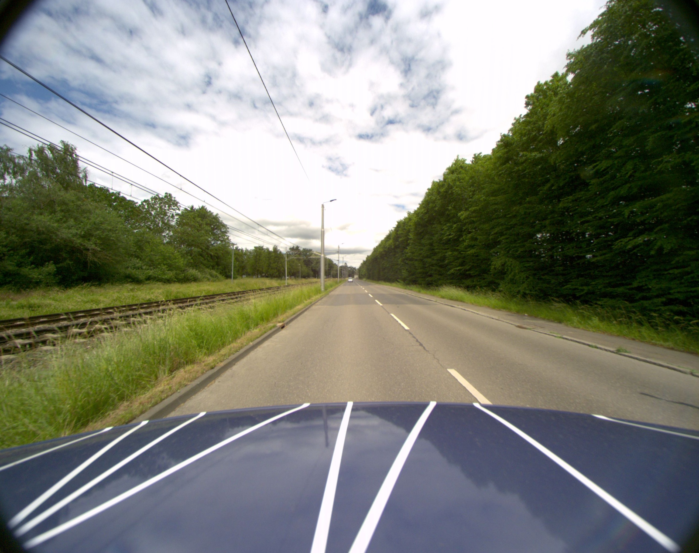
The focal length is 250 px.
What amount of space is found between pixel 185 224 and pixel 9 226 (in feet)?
92.0

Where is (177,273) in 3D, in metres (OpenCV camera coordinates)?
(-23.40, -0.78, 33.06)

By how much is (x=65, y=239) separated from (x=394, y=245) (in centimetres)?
4334

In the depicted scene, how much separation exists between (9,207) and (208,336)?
2319 centimetres

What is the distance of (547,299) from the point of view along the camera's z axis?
13184mm

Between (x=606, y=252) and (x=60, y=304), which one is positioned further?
(x=60, y=304)

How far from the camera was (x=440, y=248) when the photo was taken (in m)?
25.0

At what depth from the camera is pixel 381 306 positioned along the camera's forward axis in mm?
13578

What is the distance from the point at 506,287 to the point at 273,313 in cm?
1327

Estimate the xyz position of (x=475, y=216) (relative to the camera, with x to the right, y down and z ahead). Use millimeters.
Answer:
(9476, -4773, 18653)

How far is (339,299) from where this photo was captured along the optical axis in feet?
60.3

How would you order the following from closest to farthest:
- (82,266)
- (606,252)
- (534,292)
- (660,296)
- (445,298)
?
(660,296) → (606,252) → (534,292) → (445,298) → (82,266)

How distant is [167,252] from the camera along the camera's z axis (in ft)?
107

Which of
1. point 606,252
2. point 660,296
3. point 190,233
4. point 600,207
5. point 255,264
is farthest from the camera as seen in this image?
point 255,264

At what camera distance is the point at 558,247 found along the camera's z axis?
37.7 ft

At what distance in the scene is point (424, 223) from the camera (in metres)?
28.1

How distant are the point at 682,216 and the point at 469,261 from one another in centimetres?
1321

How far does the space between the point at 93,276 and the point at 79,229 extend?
7.83m

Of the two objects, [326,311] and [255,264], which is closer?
[326,311]

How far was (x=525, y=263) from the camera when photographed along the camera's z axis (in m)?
14.5

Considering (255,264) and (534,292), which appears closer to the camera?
(534,292)

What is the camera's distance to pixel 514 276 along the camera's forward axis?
1464 cm

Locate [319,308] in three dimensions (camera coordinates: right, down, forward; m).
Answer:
(-1.67, 1.56, 13.12)
